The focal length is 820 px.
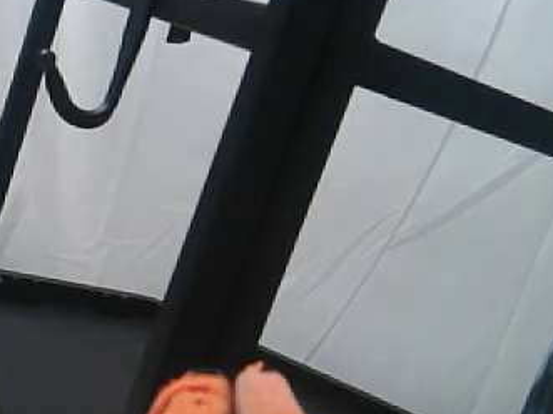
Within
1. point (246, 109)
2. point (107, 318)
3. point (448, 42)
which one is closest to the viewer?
point (246, 109)

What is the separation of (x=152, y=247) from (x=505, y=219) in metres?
0.347

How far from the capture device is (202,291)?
0.624 ft

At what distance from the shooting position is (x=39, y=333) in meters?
0.368

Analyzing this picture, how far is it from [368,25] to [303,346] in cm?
70.0

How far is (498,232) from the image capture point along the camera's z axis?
2.711 feet

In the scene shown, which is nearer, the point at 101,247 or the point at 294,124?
the point at 294,124

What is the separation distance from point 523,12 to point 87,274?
479 millimetres

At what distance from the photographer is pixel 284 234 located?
0.190 meters

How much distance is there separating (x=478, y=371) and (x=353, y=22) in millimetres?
759

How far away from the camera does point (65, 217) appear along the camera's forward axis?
2.599 ft

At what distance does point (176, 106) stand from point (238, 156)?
60.2 centimetres

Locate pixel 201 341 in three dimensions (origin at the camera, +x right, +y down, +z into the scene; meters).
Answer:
(-0.018, 0.033, 0.198)

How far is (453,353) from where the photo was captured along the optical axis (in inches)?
33.99

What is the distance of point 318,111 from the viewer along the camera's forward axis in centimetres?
17.8

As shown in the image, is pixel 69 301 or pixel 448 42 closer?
pixel 69 301

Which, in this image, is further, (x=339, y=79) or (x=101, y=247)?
(x=101, y=247)

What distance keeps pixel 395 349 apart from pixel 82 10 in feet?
1.495

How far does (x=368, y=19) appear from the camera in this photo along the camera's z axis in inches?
6.80

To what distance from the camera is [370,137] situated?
78.2 cm

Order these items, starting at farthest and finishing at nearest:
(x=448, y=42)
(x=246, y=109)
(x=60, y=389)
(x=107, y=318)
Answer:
(x=448, y=42) → (x=107, y=318) → (x=60, y=389) → (x=246, y=109)

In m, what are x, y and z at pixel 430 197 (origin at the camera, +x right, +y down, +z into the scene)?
(0.148, -0.009, 0.807)

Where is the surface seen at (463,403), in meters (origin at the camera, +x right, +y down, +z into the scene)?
(0.196, 0.207, 0.886)
